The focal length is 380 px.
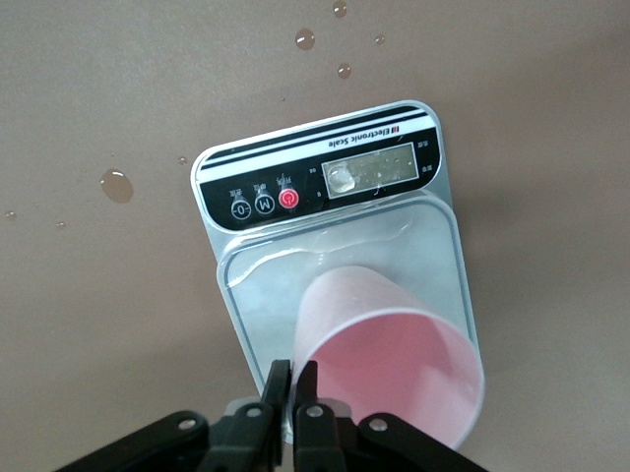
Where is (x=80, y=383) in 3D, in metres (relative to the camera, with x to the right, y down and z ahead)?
(-0.175, 0.105, 0.278)

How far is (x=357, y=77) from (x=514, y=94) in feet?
0.320

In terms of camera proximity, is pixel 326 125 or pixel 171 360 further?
pixel 171 360

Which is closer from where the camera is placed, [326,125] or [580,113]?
[326,125]

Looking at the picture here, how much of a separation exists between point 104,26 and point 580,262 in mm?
339

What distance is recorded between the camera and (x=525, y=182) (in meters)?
0.249

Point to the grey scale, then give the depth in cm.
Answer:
(325,182), 22.3 cm

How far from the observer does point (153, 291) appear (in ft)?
0.856

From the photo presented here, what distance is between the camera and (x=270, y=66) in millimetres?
225

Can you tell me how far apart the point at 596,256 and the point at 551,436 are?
6.11 inches

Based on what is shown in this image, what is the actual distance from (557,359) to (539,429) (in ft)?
0.212

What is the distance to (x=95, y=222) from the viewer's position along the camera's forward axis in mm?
246

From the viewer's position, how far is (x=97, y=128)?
0.230 metres

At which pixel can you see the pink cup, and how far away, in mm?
[389,358], 226 mm

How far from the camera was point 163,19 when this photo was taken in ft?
0.705

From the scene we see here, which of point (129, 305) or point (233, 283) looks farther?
point (129, 305)

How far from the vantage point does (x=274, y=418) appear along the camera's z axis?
0.120 meters

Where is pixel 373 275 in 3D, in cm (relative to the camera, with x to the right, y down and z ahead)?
(3.1, 2.0, 21.0)

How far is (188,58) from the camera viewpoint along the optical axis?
0.726 feet
